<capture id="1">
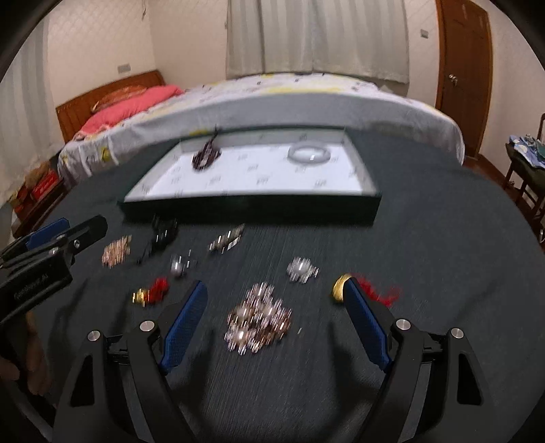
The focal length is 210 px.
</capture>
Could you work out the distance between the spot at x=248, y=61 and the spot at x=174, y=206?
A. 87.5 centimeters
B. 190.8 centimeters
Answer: B. 190.8 centimeters
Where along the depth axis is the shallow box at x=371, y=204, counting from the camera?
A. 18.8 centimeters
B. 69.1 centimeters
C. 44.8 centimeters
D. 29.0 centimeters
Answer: A. 18.8 centimeters
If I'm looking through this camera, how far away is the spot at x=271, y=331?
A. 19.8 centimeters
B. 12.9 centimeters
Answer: B. 12.9 centimeters
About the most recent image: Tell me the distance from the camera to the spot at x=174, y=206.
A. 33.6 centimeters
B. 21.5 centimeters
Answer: B. 21.5 centimeters
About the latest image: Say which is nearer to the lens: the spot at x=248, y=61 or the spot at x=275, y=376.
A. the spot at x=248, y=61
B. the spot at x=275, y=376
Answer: B. the spot at x=275, y=376
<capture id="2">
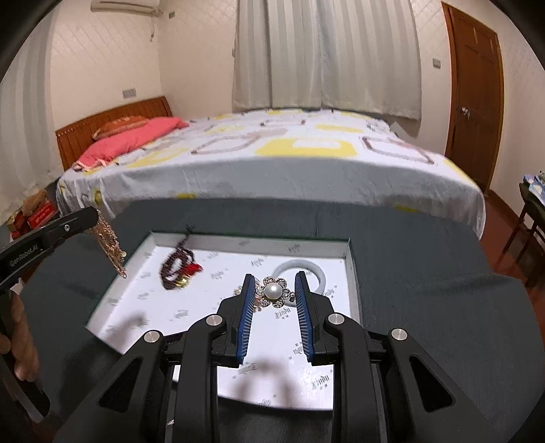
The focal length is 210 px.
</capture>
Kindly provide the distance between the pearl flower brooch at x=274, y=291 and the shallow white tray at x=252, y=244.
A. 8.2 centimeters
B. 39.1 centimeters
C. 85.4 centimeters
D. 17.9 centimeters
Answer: D. 17.9 centimeters
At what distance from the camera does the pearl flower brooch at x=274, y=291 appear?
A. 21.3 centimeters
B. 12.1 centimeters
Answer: B. 12.1 centimeters
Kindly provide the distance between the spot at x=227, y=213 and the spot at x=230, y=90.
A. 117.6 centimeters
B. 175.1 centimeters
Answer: B. 175.1 centimeters
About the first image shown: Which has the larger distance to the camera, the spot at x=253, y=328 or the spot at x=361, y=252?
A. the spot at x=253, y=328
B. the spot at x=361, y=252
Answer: B. the spot at x=361, y=252
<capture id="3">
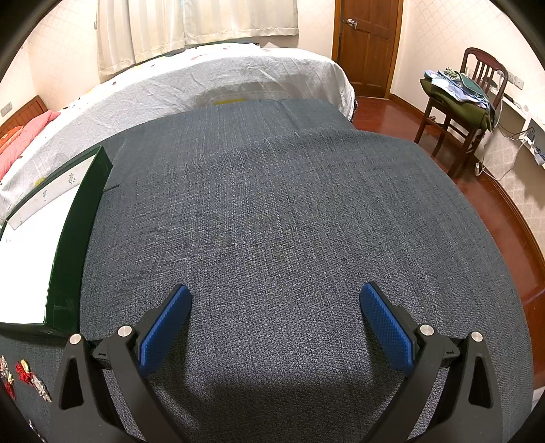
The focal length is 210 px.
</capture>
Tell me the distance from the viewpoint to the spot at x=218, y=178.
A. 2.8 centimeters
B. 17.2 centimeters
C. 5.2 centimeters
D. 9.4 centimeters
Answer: B. 17.2 centimeters
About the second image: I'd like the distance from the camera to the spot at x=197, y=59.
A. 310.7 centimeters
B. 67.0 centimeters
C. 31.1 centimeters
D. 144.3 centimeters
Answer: D. 144.3 centimeters
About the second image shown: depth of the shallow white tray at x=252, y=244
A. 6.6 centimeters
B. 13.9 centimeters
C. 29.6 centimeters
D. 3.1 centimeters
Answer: C. 29.6 centimeters
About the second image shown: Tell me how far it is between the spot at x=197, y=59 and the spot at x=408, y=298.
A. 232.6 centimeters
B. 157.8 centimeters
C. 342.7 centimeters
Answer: A. 232.6 centimeters
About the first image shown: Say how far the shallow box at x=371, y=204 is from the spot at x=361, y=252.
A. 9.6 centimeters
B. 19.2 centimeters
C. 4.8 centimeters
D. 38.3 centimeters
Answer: C. 4.8 centimeters
